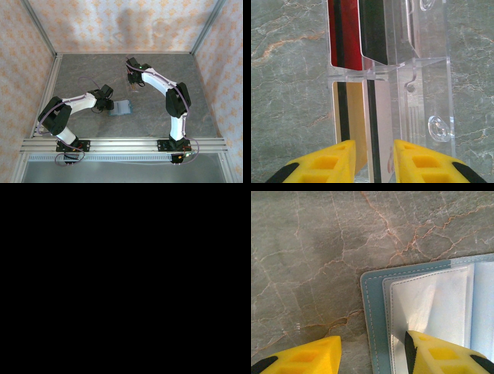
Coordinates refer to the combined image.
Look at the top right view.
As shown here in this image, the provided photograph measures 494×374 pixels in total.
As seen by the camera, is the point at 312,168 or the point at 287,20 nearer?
the point at 312,168

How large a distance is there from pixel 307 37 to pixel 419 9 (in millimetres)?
148

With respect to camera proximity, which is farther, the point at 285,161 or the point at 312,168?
the point at 285,161

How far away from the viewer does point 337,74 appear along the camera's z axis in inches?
7.35

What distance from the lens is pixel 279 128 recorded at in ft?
0.612

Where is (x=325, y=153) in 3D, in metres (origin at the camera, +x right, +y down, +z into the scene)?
(-0.024, 0.031, 0.073)

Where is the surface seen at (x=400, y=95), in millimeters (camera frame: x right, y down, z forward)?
(32, 6, 183)

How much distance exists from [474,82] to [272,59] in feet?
0.855

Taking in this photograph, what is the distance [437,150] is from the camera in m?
0.189

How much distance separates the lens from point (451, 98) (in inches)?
7.49

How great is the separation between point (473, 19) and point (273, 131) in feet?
0.969

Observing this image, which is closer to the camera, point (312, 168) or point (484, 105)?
point (312, 168)

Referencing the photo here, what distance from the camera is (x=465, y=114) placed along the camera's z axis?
19.1 centimetres

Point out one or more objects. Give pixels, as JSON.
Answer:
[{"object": "clear slotted rack", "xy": [429, 76]}]

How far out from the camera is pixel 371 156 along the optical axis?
0.105 metres

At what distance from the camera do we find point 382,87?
0.126 meters

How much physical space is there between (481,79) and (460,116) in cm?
5.5

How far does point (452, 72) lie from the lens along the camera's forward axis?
0.191 m
